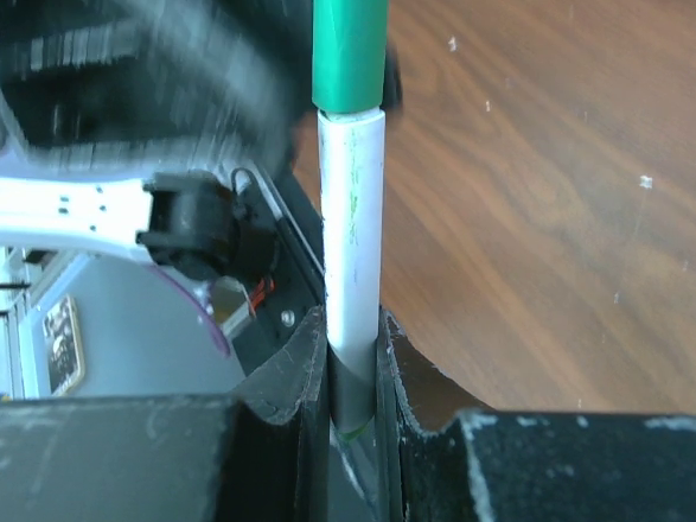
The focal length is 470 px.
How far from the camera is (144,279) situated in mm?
649

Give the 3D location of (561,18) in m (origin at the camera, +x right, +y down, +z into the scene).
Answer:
(0.188, -0.213, 0.402)

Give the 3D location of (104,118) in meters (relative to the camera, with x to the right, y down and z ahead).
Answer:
(-0.055, -0.032, 0.105)

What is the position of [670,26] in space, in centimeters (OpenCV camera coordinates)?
(24.8, -18.0, 35.0)

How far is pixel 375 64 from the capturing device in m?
0.076

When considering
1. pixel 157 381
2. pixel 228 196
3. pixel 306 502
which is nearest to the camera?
pixel 306 502

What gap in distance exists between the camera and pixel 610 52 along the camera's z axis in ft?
1.216

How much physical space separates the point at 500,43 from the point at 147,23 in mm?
428

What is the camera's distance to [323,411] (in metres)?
0.092

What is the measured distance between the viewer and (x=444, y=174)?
42.9 cm

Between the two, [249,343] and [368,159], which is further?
[249,343]

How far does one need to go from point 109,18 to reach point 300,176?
1.496 feet

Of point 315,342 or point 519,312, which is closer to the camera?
point 315,342

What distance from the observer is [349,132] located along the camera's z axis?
0.262 ft

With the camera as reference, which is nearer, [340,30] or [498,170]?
[340,30]

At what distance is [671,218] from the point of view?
317mm

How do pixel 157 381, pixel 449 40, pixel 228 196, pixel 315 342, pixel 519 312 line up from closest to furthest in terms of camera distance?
pixel 315 342, pixel 519 312, pixel 228 196, pixel 449 40, pixel 157 381

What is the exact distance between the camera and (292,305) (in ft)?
1.581

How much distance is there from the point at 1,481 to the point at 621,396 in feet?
1.163

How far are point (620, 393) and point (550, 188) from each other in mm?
162

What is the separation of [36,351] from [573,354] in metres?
0.798

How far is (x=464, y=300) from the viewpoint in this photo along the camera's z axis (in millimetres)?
387

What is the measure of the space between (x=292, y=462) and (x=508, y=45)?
1.511 ft
